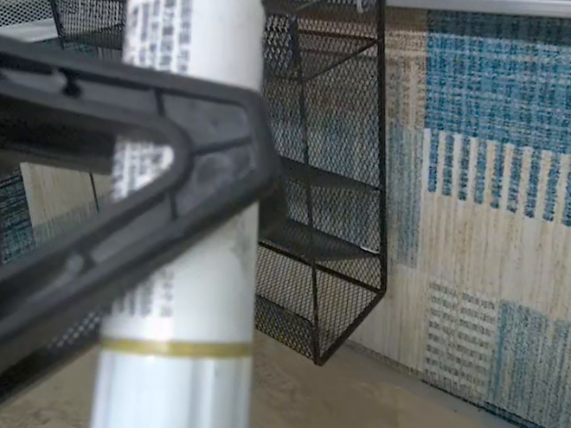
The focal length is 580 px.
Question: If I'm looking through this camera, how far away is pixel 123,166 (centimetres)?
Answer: 9.2

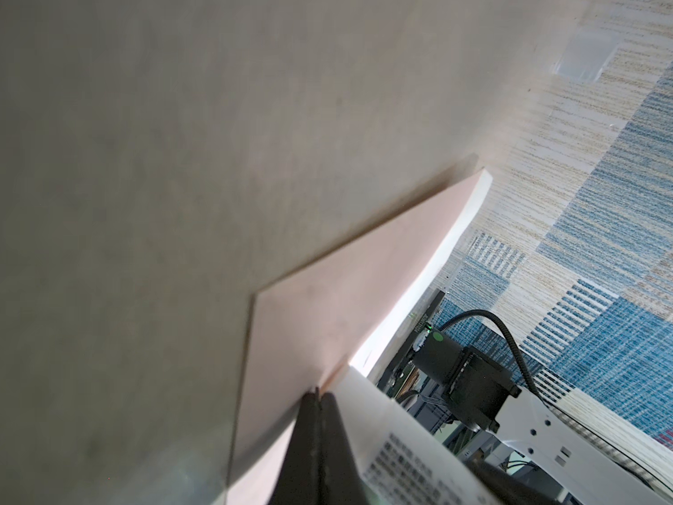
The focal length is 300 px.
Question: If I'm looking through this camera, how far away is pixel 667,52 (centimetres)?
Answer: 44.0

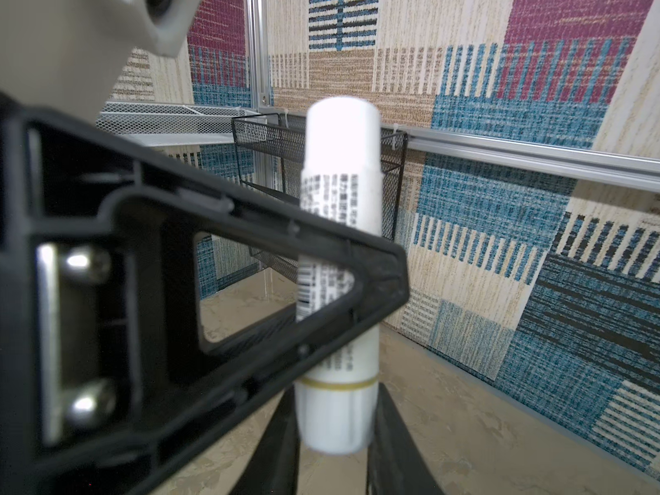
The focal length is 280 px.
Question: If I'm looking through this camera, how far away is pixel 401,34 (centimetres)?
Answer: 44.4

